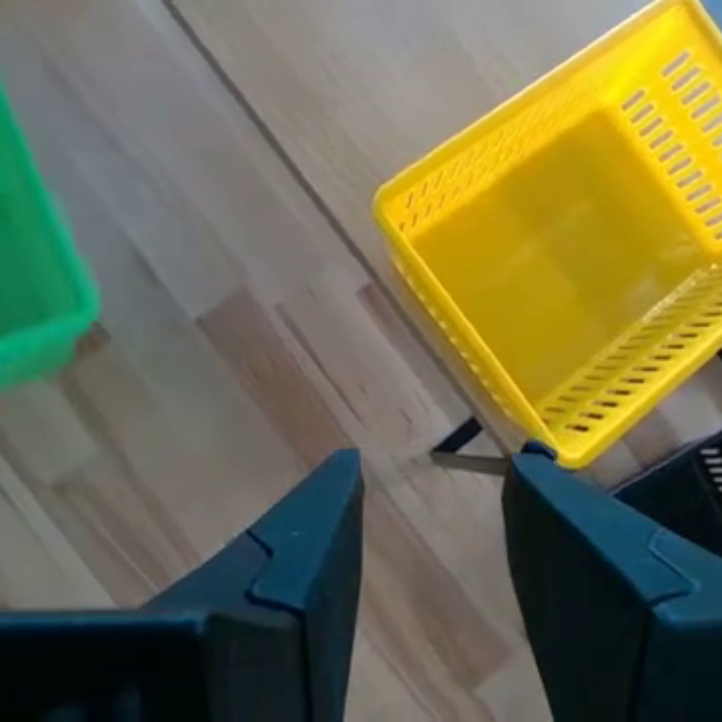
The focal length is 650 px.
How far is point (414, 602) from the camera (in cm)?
40.4
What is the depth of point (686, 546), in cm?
7.1
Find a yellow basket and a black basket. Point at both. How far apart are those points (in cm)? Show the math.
Yellow basket: at (624, 211), depth: about 29.0 cm
Black basket: at (712, 494), depth: about 42.3 cm
Offset in the image plane: about 18.8 cm
Depth offset = 42.3 - 29.0 = 13.3 cm
Total distance = sqrt(offset in the image plane^2 + depth offset^2) = sqrt(18.8^2 + 13.3^2) = 23.0 cm
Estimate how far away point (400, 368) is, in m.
0.42
